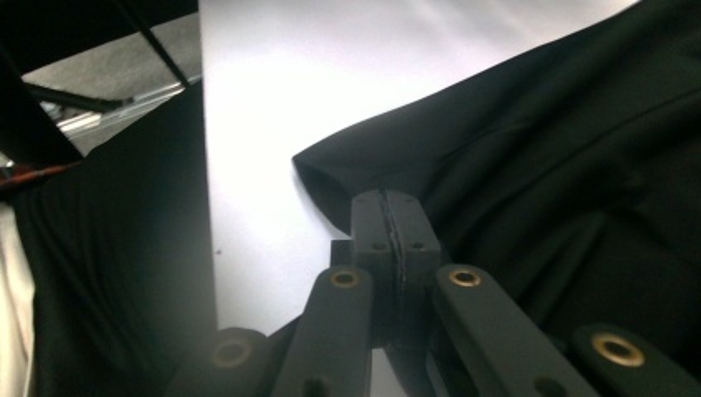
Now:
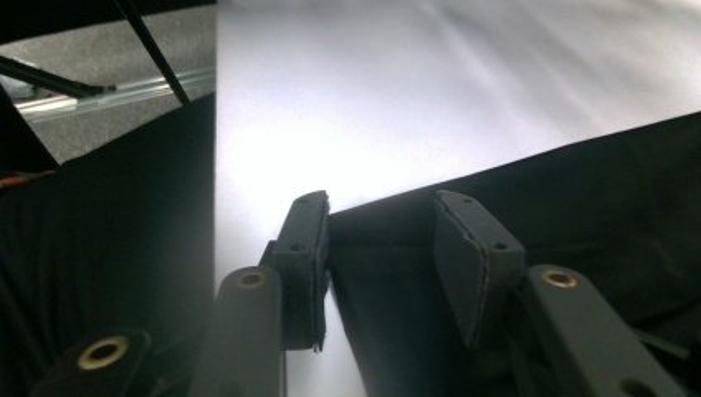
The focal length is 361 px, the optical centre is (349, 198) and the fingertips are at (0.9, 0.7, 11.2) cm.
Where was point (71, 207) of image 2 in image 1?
[100, 185]
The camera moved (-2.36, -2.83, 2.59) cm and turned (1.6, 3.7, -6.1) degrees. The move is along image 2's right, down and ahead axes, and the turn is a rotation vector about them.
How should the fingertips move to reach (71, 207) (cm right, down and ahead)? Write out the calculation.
Match in image 1: (100, 185)
Lens distortion: small
Corrected for the turn = (100, 185) rotated by (-1.6, -3.7, 6.1) degrees = (67, 166)
Parallax in y = 166 - 207 = -41 px
Pixels from centre = 166 - 198 = -32 px
Depth = (focal length * move down - pixels from centre * move ahead) / parallax = (361 * (-2.83) - (-32) * 2.59) / (-41) = (-1021.63 - (-82.88)) / (-41) = -938.75 / (-41) = 22.9 cm
Right of the camera: about -17.9 cm
Down from the camera: about 0.6 cm
Offset = (right, down, depth) - fingertips = (-17.9, 0.6, 22.9) - (0.9, 0.7, 11.2) = (-18.8, -0.1, 11.7) cm
Between the fingers? no
